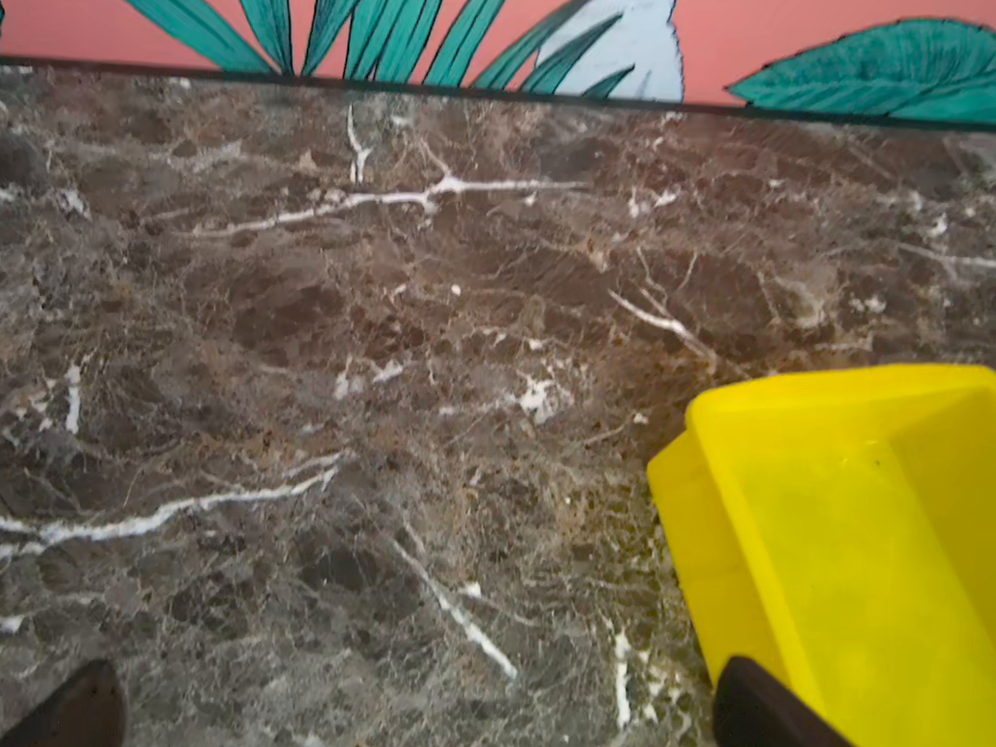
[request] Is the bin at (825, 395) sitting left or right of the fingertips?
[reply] Right, as far as I can tell.
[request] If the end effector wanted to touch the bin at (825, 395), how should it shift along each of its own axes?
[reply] Move the gripper 0.201 m right, 0.064 m down and 0.193 m forward.
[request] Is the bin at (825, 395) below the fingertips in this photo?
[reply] No.
